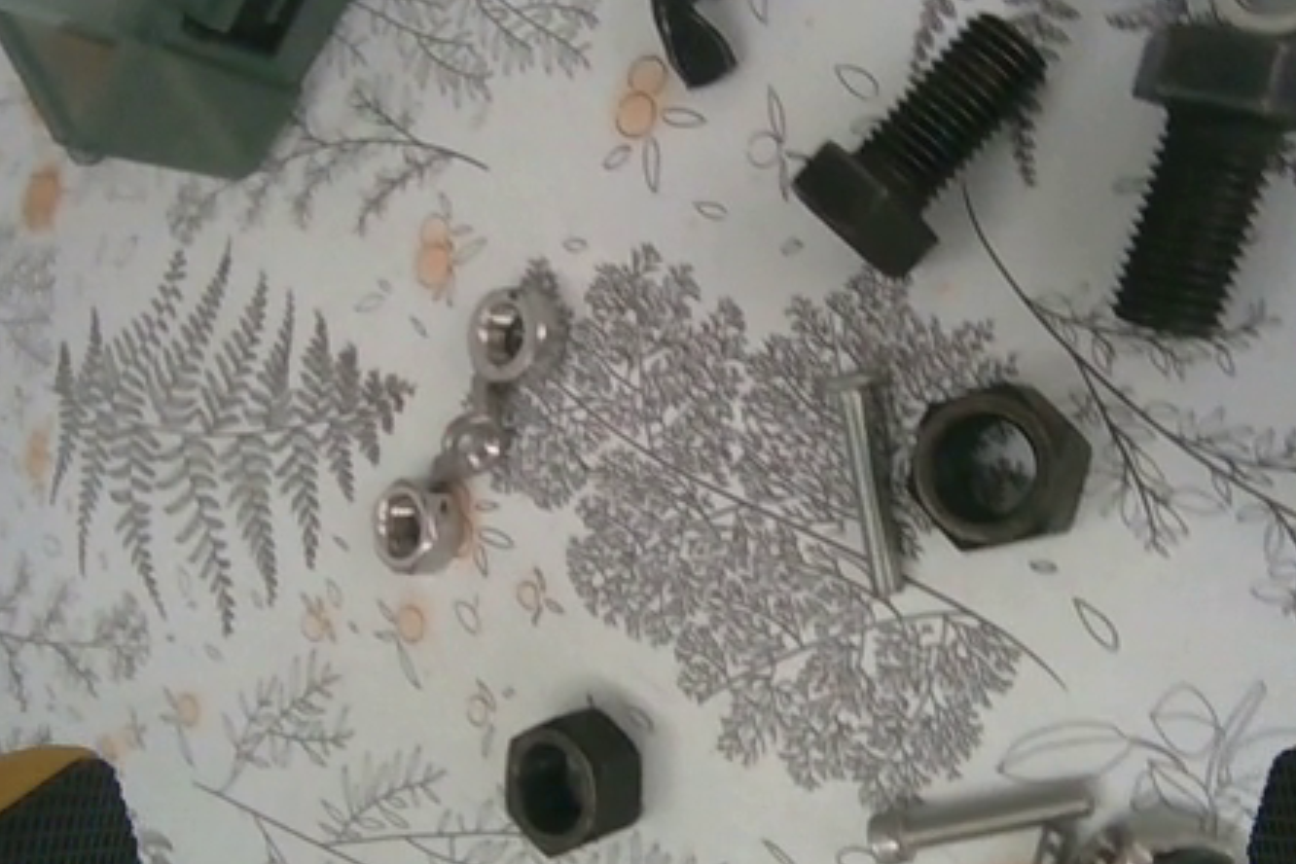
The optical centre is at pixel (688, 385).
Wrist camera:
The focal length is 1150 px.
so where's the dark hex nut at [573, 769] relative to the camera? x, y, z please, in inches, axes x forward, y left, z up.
8.8, 0.9, -2.9

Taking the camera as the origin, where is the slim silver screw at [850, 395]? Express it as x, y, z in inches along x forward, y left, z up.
7.4, -1.0, -0.1

